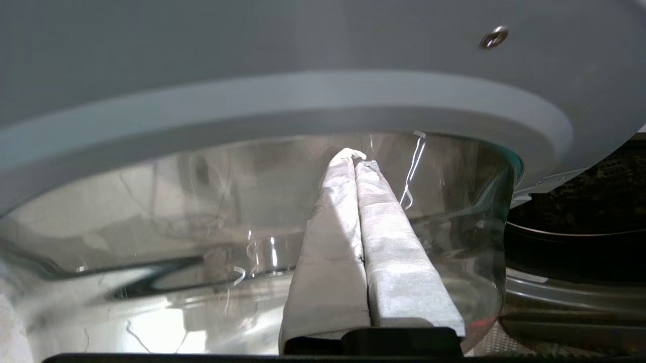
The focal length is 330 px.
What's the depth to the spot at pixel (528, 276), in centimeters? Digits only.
71.2

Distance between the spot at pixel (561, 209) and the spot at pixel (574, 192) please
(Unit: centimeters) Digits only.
5.2

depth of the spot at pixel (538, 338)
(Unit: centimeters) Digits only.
86.9

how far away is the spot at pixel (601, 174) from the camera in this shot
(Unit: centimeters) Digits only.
73.0

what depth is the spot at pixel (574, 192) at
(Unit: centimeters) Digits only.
73.6

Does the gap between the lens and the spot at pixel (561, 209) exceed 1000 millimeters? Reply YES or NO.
NO.

